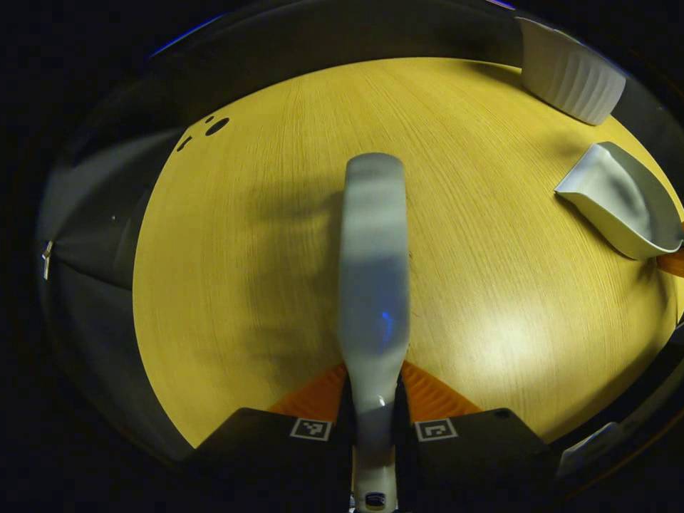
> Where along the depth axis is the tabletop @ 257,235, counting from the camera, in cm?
About 19.4 cm.
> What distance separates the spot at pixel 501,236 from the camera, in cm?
Its depth is about 14.4 cm.
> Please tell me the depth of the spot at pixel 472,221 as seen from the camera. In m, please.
Around 0.153 m.
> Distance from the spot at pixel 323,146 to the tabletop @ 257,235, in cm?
12.0 cm
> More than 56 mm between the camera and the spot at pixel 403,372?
yep
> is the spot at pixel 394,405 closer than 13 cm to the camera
yep
